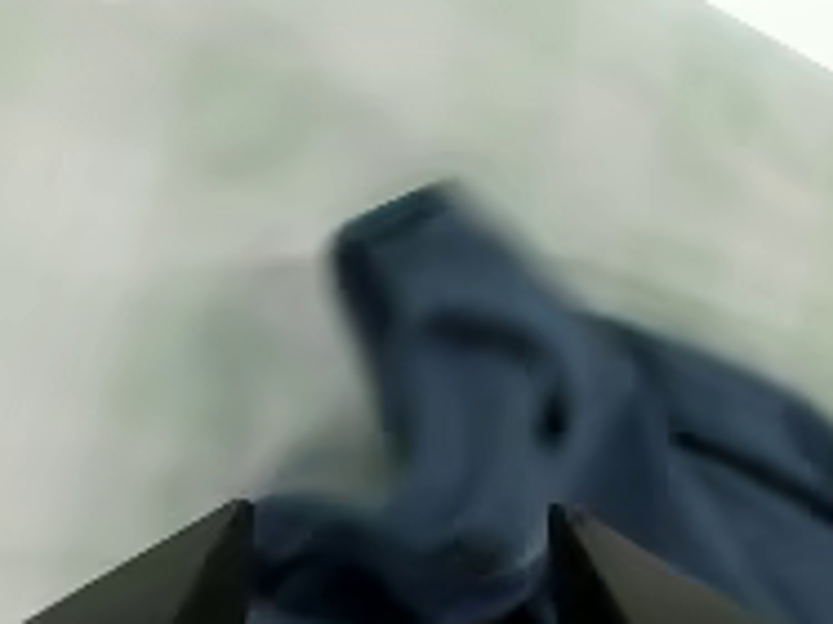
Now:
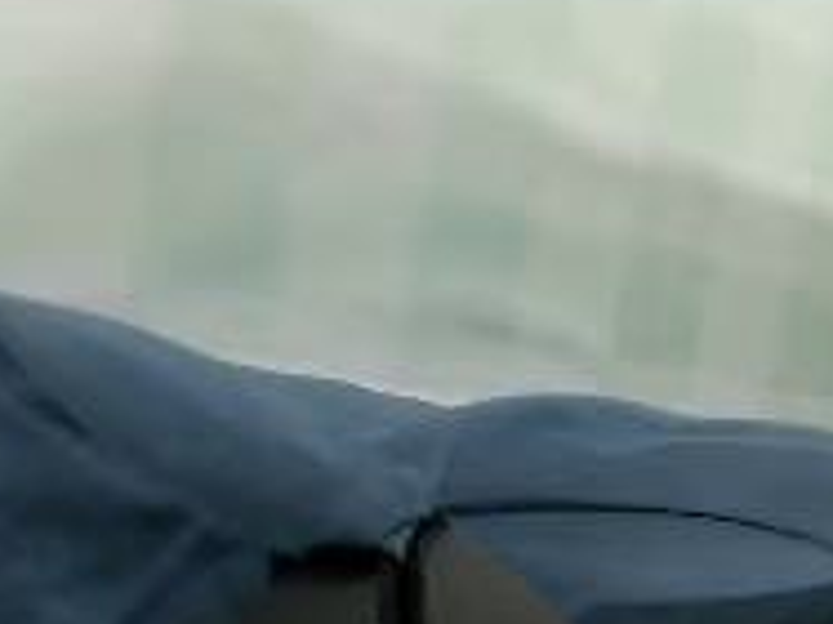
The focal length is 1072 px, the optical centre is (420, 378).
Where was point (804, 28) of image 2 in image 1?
out of view
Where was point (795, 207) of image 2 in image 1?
out of view
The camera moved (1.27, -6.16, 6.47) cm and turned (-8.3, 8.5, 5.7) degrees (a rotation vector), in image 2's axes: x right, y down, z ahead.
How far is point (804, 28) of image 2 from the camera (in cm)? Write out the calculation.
Same point in image 1: out of view, so can't triangulate
Depth by eye: about 36.7 cm
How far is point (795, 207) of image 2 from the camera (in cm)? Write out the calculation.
Same point in image 1: out of view, so can't triangulate
Depth by eye: about 37.5 cm
